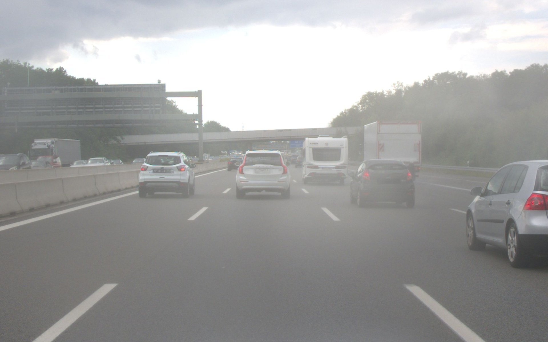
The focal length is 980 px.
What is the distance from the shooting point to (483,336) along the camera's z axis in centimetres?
826

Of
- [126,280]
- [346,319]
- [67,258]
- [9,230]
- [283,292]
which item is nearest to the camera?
[346,319]

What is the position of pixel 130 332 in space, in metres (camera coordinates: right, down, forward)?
(-1.22, 1.42, 8.44)

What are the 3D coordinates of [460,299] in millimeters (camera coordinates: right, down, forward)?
(2044, 1425, 10600)

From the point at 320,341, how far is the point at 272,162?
82.6ft

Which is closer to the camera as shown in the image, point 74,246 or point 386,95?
point 74,246

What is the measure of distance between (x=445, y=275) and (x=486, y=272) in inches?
30.2

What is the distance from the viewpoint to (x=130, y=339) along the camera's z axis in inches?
323

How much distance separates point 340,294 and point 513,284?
2.30 meters

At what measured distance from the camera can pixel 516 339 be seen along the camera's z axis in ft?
26.3

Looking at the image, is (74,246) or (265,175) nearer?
(74,246)

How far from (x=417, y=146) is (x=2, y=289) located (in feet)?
146

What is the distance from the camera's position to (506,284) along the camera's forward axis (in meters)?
11.8

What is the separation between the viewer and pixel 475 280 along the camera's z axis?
12.2 metres

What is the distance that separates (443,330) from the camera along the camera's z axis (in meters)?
8.62

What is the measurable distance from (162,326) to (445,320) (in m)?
2.63

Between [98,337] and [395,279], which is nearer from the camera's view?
[98,337]

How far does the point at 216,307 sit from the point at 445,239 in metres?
9.09

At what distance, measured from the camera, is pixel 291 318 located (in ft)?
30.0

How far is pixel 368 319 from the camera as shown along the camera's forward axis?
30.2 ft

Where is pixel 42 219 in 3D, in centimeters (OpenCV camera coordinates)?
(-546, 122, 2319)

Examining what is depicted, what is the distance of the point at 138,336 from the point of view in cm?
826

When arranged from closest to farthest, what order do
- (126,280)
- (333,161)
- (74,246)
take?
(126,280), (74,246), (333,161)
